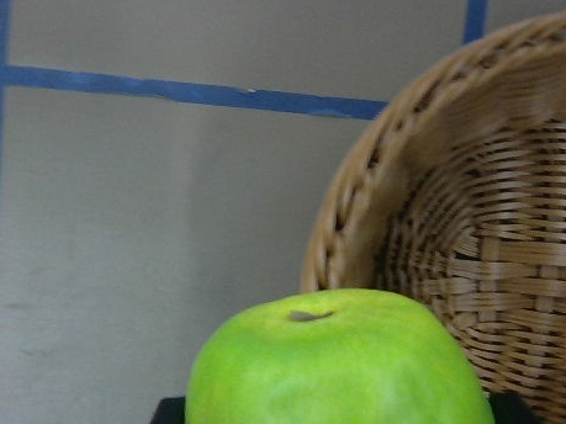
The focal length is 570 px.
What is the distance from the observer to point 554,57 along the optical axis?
0.730ft

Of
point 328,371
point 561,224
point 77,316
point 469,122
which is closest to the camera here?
point 328,371

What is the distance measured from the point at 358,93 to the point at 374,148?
0.070m

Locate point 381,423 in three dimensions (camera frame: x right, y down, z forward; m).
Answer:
(0.023, 0.049, 0.131)

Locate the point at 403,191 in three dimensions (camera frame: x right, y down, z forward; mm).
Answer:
(57, -10, 270)

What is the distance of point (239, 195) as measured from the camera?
0.290m

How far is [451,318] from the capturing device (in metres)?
0.278

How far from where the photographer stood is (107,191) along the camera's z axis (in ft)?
0.957

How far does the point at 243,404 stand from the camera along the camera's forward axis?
13.9 cm

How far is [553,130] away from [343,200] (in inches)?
4.77

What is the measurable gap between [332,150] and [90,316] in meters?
0.151

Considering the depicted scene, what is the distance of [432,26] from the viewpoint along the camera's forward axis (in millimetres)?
278

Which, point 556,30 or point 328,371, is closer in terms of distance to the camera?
point 328,371

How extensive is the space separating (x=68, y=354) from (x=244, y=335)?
0.183m

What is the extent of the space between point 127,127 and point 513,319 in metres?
0.213

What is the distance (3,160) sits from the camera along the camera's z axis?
0.292 metres

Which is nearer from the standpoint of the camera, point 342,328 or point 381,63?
point 342,328

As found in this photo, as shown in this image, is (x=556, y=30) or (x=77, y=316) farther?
(x=77, y=316)

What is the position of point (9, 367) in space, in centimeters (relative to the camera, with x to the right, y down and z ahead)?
(-14.4, 8.2, 30.4)

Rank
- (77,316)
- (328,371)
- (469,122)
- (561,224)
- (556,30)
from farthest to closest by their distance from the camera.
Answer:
(77,316)
(561,224)
(469,122)
(556,30)
(328,371)

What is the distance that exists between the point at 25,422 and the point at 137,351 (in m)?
0.073

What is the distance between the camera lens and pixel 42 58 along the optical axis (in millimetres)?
286

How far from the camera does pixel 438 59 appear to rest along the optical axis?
0.279 metres
